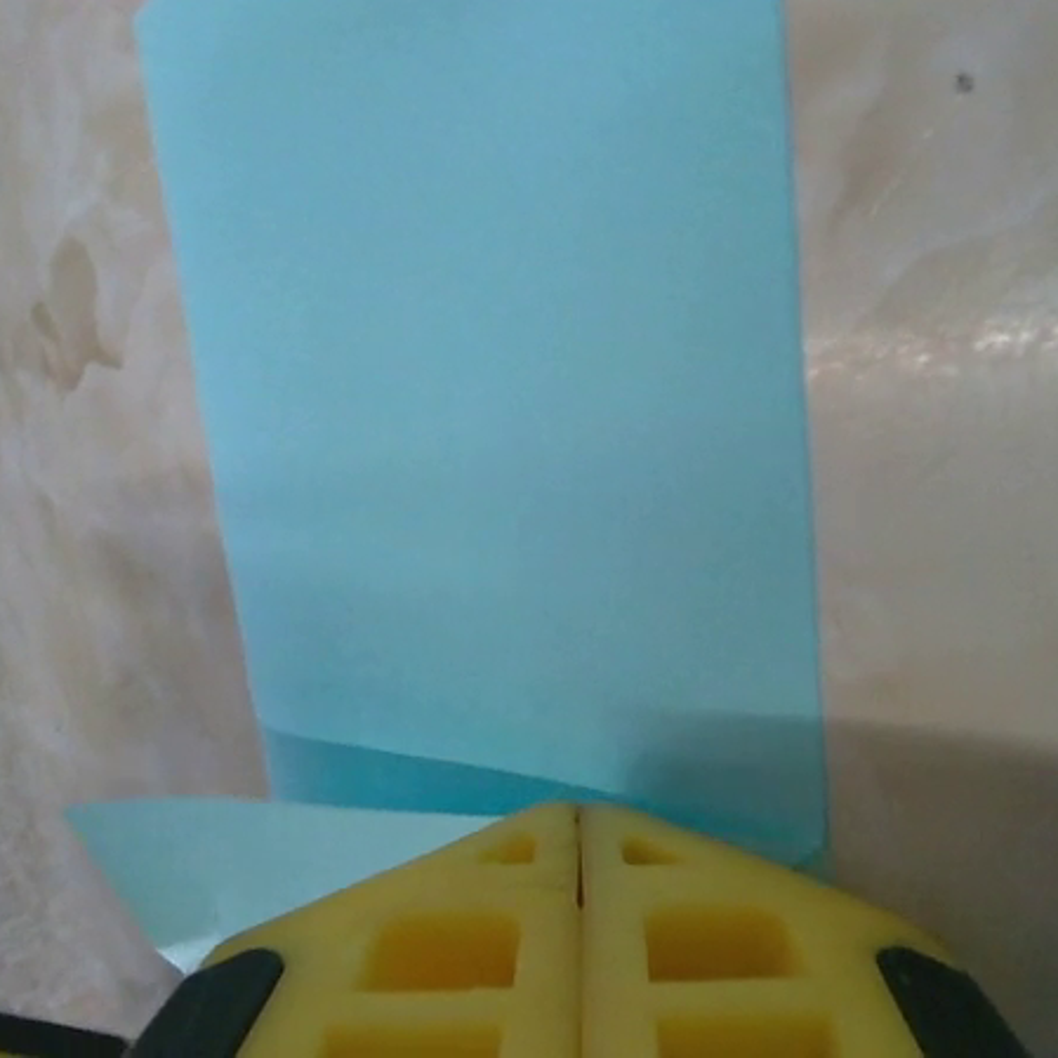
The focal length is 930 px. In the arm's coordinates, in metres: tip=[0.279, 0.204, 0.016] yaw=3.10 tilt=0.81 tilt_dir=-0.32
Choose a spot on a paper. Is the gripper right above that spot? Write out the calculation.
Paper: at (474, 163)
Going straight down, the gripper lands at: (632, 819)
Error right in the image ≈ -0.022 m
Error up in the image ≈ 0.067 m
Image right, in the arm's axes = (cos(yaw), sin(yaw)) = (cos(3.10), sin(3.10)) = (-0.999, 0.042)
Image up, in the arm's axes = (-sin(yaw), cos(yaw)) = (-0.042, -0.999)
Move = error right · image right + error up · image up = -0.022 · (-0.999, 0.042) + 0.067 · (-0.042, -0.999) = (0.019, -0.068) m
Target = tip + move = (0.279, 0.204) + (0.019, -0.068) = (0.298, 0.136) m
Length of the move = √(0.019² + (-0.068)²) = 0.071 m
Lined up (within 0.02 m)? 0.071 ≥ 0.02, so no
